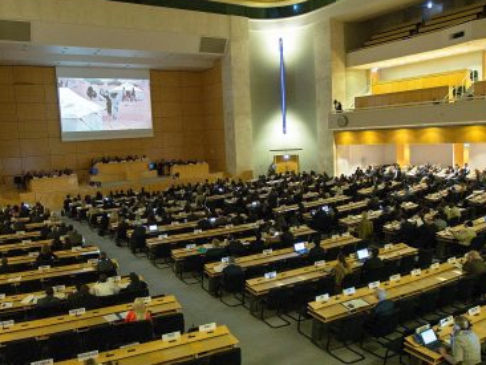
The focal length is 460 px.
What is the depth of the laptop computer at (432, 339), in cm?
610.9
